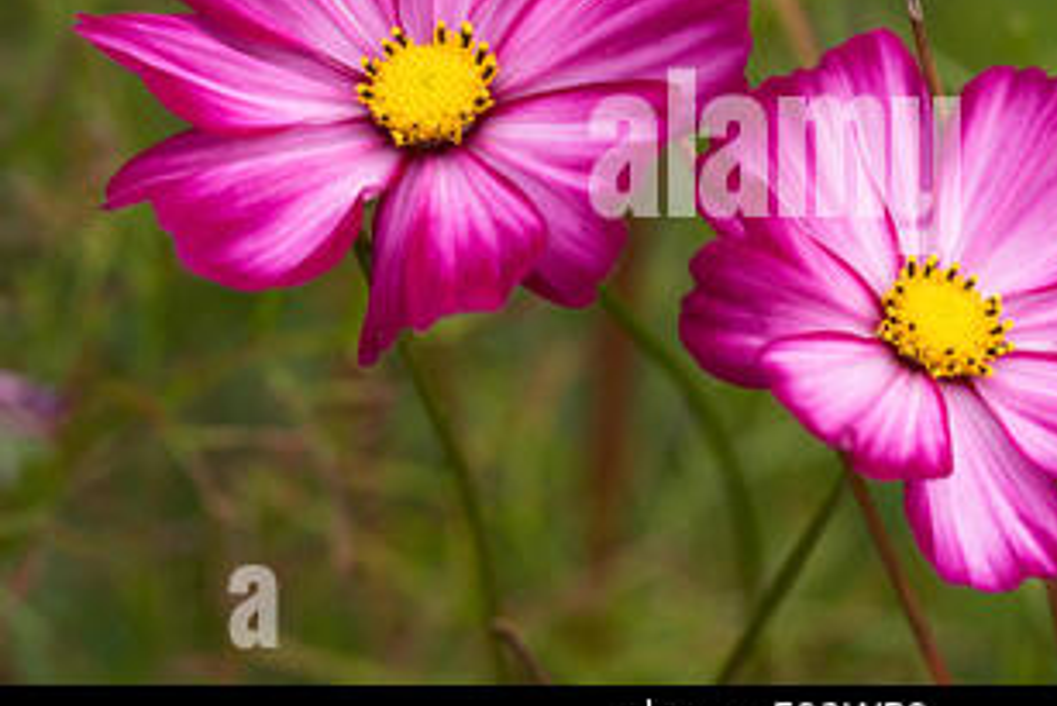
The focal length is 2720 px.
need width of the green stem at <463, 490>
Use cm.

0.2

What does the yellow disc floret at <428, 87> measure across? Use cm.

1.4

